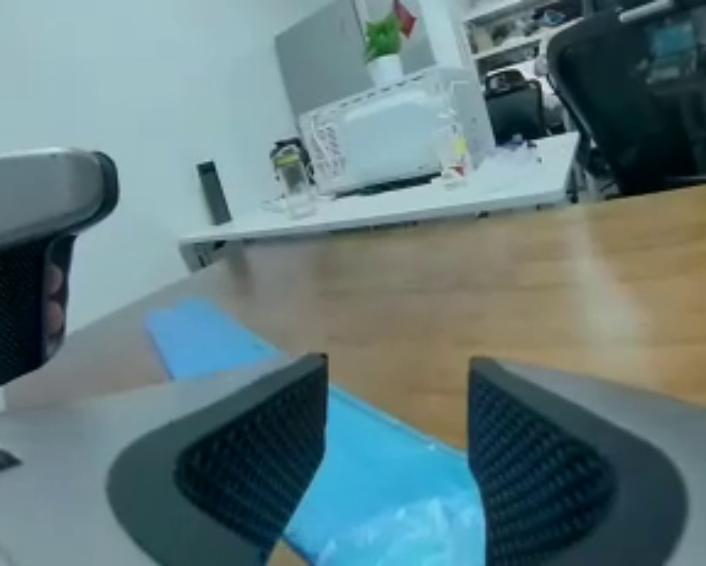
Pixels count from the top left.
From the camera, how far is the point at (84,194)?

10.8 cm.

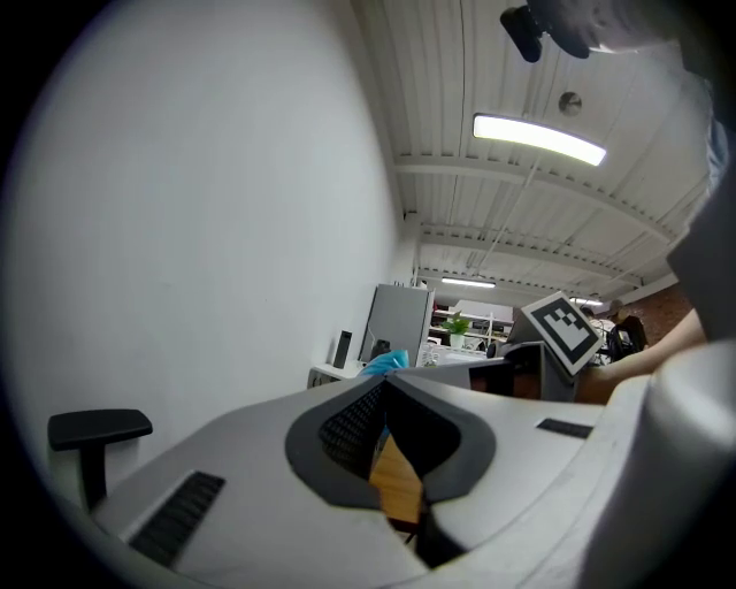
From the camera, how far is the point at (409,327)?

146.1 cm.

